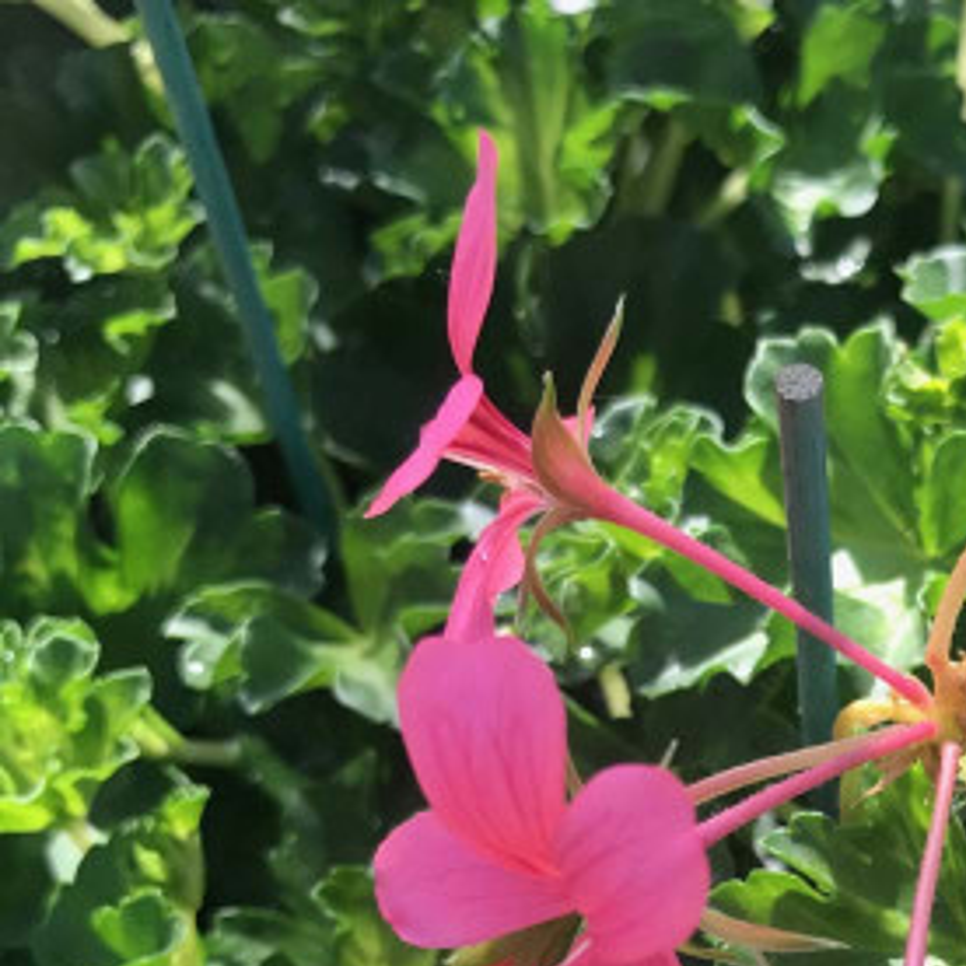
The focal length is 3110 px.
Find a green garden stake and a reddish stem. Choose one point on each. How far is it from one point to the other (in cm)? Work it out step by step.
Green garden stake: pixel (810, 544), depth ≈ 33.7 cm
Reddish stem: pixel (754, 589), depth ≈ 29.7 cm
Gap across the image ≈ 1.0 cm
Depth gap = 33.7 - 29.7 = 4.0 cm
Distance = sqrt(gap across the image^2 + depth gap^2) = sqrt(1.0^2 + 4.0^2) = 4.1 cm
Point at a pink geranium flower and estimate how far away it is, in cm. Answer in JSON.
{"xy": [551, 876], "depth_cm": 27.2}
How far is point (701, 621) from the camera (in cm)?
40.7
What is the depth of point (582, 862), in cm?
26.2
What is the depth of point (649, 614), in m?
0.406
